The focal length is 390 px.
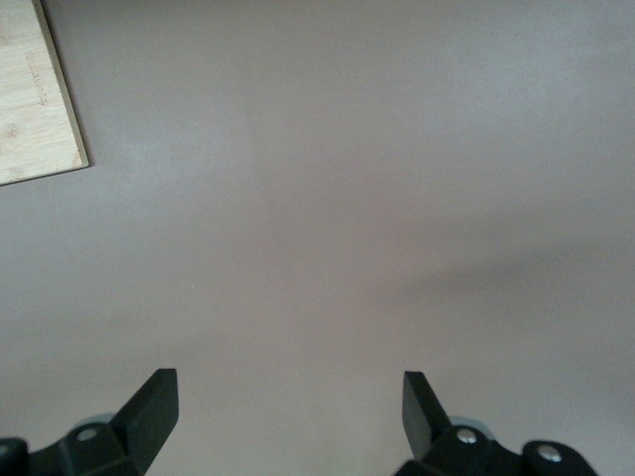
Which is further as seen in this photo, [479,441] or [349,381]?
[349,381]

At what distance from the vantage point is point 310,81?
52.6 cm

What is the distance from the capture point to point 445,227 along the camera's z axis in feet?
1.841

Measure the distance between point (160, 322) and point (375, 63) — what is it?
1.615 feet

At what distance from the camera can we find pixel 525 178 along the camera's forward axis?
21.61 inches

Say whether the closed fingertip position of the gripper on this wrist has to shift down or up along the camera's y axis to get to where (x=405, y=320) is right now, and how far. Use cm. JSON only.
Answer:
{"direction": "down", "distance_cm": 6.4}

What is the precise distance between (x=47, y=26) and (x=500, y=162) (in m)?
0.646

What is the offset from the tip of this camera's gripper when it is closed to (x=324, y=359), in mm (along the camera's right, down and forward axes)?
(19, 127, 433)

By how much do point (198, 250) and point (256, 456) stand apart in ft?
1.163

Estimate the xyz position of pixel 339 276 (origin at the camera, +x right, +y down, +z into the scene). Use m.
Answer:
(0.030, 0.055, 0.574)

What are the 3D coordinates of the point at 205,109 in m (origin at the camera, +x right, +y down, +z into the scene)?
(-0.159, -0.181, 0.532)

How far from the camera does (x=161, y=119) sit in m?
0.535

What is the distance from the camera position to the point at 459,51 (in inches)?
20.44

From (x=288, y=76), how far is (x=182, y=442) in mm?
593

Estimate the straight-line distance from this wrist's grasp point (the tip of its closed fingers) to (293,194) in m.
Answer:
0.410

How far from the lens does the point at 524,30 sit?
514mm

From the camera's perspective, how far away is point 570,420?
0.616 m

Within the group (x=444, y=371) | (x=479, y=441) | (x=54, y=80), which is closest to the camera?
(x=479, y=441)

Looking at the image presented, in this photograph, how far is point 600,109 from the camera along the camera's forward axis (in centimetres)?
53.2

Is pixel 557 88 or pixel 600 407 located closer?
pixel 557 88

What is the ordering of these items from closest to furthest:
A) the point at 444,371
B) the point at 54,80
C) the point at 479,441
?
the point at 479,441 < the point at 54,80 < the point at 444,371

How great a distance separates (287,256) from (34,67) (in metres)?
0.422

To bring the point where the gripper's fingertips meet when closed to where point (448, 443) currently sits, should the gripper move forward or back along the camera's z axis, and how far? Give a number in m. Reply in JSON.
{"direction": "back", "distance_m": 0.062}

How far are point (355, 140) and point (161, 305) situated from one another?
38.0 cm

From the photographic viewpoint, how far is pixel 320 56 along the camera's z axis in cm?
52.0

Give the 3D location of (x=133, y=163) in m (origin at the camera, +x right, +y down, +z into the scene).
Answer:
(-0.266, -0.109, 0.545)

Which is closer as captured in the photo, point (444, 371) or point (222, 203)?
point (222, 203)
